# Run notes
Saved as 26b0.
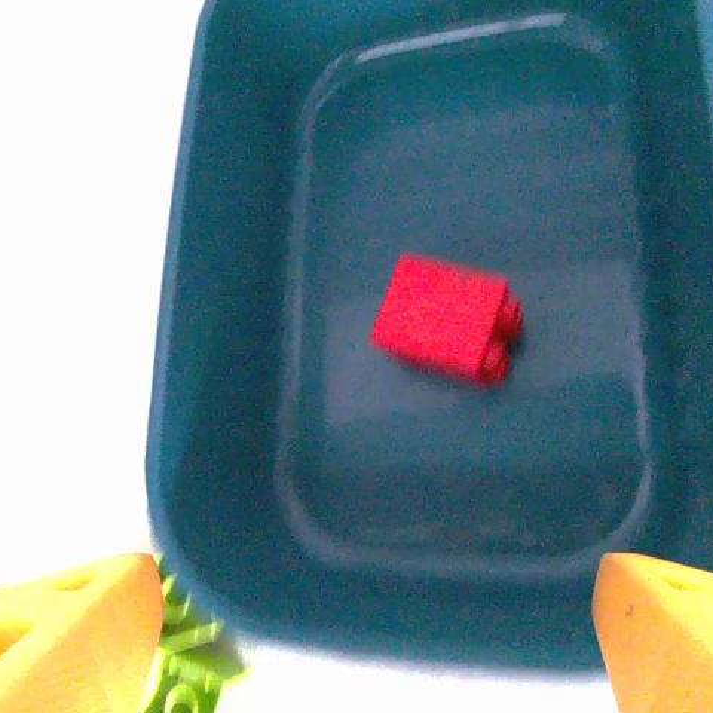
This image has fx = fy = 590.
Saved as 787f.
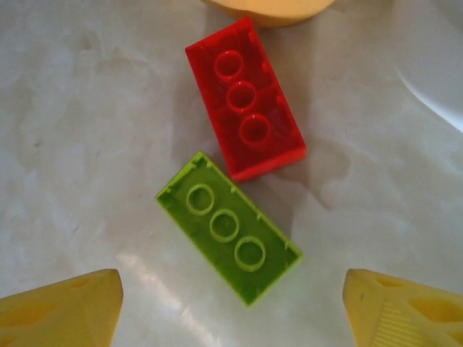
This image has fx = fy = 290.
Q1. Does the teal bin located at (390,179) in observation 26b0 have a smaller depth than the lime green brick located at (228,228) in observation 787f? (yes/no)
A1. No

